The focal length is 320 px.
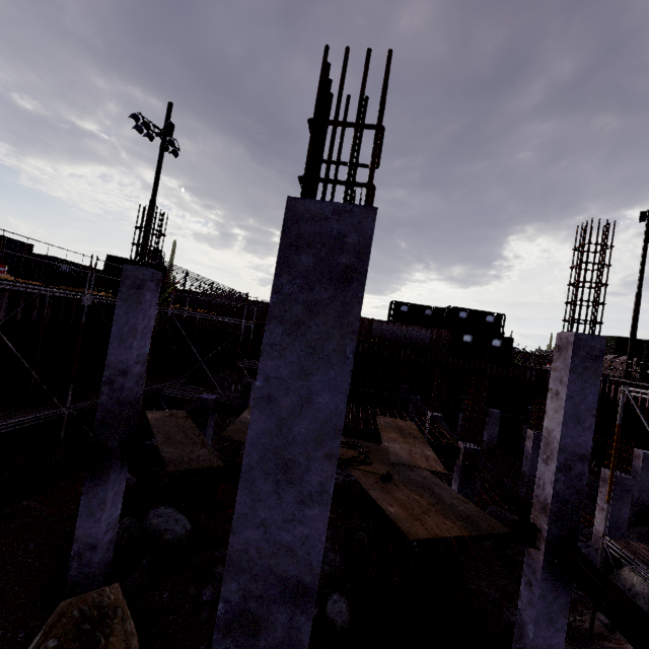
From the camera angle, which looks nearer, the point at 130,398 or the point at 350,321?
the point at 350,321

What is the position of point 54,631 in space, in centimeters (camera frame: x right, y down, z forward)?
(-370, 420, 444)

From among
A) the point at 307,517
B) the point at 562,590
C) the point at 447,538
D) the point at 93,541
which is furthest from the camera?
the point at 447,538

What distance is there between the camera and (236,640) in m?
2.06

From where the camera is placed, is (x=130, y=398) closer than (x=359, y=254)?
No

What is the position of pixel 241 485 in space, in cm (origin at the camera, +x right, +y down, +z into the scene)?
(-53, 104, 210)

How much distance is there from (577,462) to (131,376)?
9797mm

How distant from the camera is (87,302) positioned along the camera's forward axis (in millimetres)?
11219

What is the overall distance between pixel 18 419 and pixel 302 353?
38.6 feet

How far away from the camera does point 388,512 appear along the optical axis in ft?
20.9

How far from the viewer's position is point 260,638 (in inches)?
80.5

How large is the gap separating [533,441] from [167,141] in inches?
1032

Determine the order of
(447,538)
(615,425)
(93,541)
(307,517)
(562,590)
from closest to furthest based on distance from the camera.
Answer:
(307,517) < (562,590) < (93,541) < (447,538) < (615,425)

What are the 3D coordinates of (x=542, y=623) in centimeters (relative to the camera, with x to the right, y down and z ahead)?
(433, 595, 646)

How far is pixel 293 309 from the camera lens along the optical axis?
2.12 metres

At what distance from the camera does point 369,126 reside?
216cm

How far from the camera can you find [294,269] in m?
2.13

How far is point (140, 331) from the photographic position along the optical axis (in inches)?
302

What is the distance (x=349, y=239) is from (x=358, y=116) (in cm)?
87

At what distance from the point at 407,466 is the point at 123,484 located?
23.9 ft

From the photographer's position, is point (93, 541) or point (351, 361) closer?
point (351, 361)

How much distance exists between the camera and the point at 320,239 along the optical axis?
212 centimetres

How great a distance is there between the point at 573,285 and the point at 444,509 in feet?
18.2
